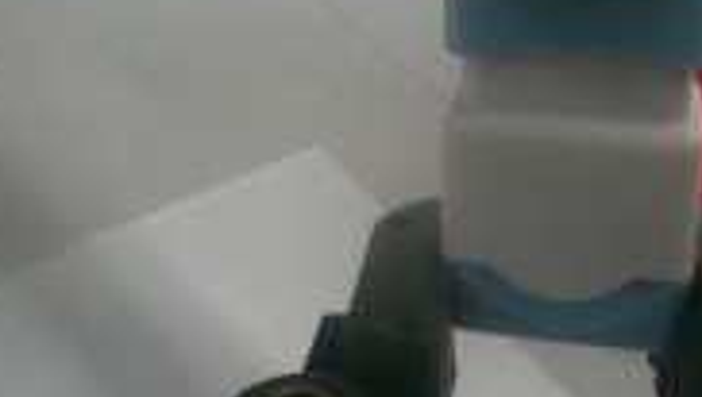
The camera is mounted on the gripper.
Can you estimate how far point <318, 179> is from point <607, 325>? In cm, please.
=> About 10.5 centimeters
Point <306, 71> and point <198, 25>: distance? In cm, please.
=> About 3.0 centimeters
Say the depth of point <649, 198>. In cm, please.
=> About 7.5 centimeters
